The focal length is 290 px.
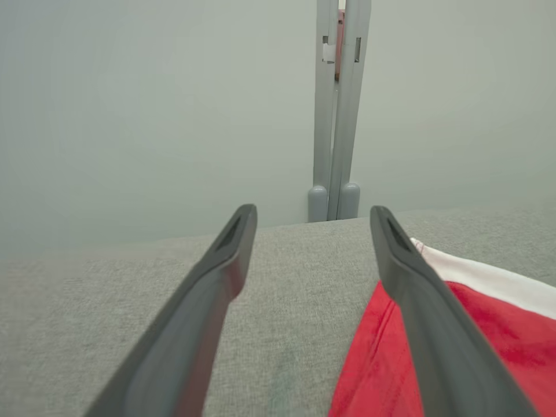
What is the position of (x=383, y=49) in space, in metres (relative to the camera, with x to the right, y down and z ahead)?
(0.165, -0.251, 0.420)

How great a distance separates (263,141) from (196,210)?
195 millimetres

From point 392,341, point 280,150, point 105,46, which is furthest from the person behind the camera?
point 280,150

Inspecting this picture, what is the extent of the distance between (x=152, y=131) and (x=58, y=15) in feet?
0.61

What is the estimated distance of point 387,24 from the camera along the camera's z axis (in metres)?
0.40

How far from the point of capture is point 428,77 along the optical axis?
0.45 meters

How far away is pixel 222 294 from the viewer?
0.08 m

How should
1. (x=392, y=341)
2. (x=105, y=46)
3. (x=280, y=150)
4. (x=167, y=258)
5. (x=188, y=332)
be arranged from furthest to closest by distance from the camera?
(x=280, y=150)
(x=105, y=46)
(x=167, y=258)
(x=392, y=341)
(x=188, y=332)

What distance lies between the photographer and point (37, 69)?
1.349 feet

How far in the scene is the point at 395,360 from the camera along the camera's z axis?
14.8 centimetres

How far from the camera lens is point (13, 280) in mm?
227

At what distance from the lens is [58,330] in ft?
0.61

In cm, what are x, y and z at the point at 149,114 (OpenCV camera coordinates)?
(-20.3, -15.0, 45.9)

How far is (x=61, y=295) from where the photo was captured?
211 mm

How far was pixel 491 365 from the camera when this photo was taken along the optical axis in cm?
5.2

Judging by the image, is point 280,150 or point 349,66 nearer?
point 349,66

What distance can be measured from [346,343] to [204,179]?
42.9cm

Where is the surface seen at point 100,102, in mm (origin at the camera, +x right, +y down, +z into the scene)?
(-270, -162, 445)

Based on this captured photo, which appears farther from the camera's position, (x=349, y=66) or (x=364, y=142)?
(x=364, y=142)

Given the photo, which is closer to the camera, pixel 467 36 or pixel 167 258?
pixel 167 258

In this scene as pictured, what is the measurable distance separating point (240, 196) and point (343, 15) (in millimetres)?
350

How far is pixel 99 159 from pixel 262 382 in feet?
1.59

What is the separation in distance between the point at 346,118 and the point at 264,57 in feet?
0.55
